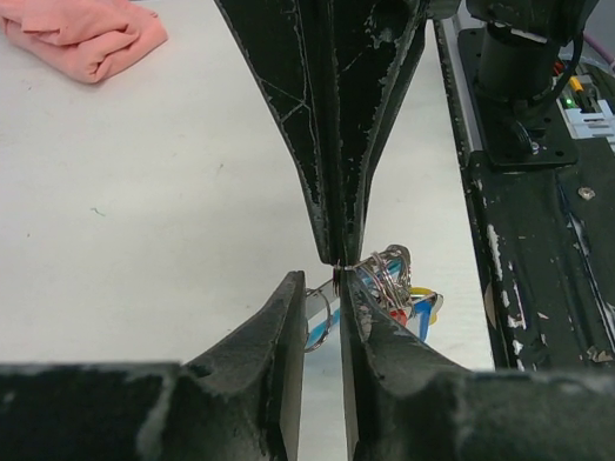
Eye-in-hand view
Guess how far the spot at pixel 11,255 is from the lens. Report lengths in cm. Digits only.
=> 38.3
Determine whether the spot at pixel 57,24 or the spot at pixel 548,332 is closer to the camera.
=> spot at pixel 548,332
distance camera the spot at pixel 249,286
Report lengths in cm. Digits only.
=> 33.5
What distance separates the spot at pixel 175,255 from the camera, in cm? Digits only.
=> 36.0
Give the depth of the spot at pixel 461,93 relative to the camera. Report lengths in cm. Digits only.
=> 42.6
